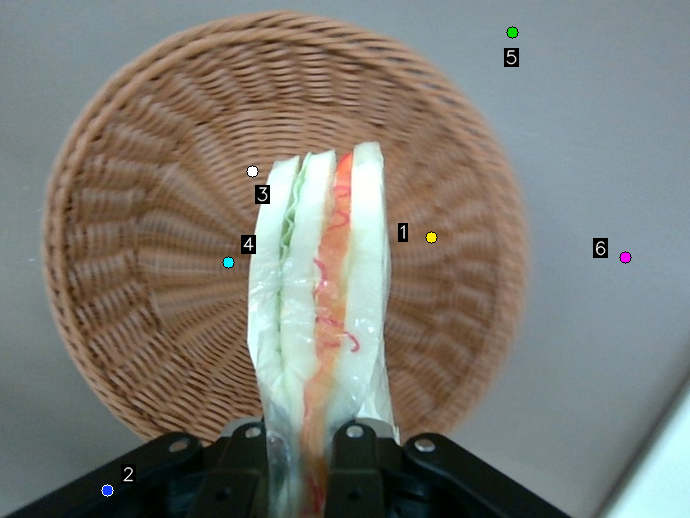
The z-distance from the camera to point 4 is 11.6 in.
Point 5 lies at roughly 10.8 in from the camera.
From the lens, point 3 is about 11.1 in away.
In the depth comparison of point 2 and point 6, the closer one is point 2.
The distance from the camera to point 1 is 11.3 in.
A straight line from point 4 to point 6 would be 11.4 in long.
